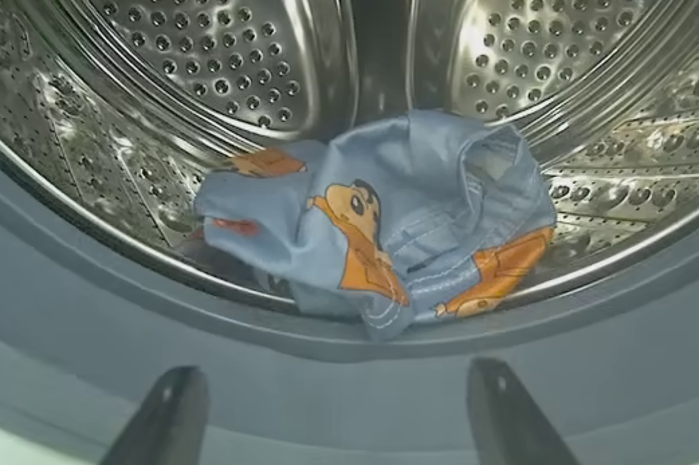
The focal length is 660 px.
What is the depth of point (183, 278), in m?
0.214
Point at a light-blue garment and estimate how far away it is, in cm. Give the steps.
Pixel: (424, 182)
Edge pixels: (248, 265), (546, 186)
Span in the image = sqrt((546 - 248)^2 + (265 - 186)^2) = 308 px
True span ≈ 10.8 cm
Distance = focal length * true span / span in the image = 660 * 10.8 / 308 = 23.1 cm
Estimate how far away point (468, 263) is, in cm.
22.7
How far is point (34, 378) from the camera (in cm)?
15.9
